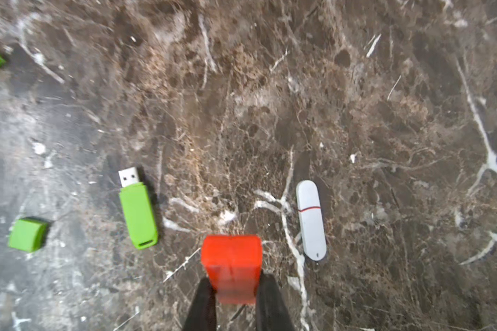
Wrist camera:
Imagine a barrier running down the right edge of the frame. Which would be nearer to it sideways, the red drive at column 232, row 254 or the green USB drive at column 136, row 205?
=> the red drive
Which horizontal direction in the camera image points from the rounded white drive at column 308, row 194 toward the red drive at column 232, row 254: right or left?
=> left
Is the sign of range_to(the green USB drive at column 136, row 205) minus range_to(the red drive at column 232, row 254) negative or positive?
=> positive
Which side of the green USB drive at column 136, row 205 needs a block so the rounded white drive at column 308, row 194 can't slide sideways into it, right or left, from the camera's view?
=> right
